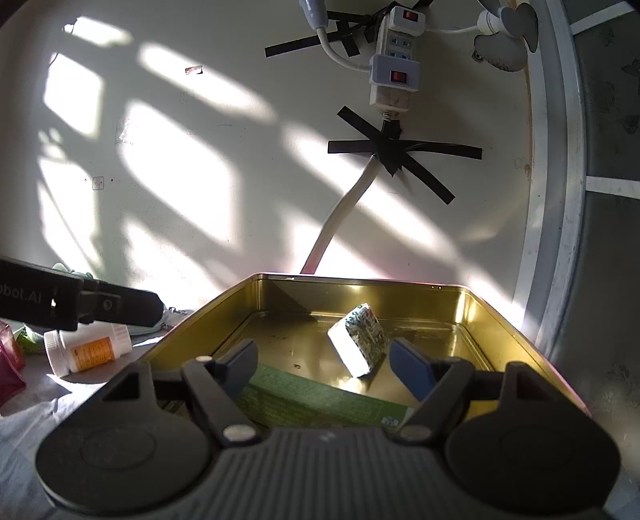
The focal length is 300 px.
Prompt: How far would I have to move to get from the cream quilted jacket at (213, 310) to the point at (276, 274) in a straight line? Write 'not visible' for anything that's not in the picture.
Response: not visible

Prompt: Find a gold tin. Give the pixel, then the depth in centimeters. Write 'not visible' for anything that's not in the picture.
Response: (496, 316), 29.3 cm

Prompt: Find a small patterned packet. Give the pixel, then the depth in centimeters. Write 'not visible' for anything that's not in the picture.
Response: (361, 339), 30.9 cm

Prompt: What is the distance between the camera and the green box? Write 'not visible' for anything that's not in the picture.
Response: 19.5 cm.

